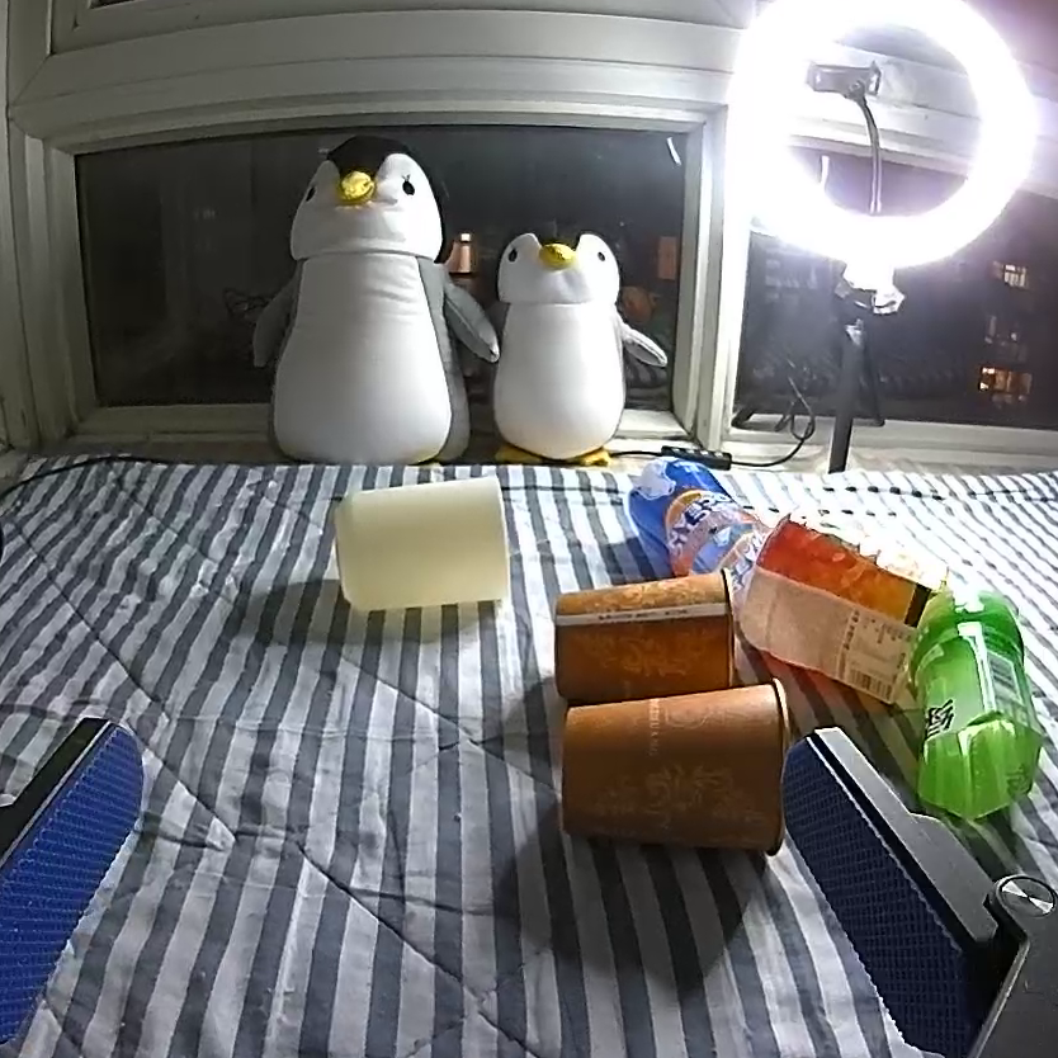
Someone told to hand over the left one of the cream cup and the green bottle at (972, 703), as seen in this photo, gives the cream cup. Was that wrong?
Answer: no
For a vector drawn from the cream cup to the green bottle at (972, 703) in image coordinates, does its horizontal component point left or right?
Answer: right
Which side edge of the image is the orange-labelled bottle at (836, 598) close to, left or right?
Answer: right
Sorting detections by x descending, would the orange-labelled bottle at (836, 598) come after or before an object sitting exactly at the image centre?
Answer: before
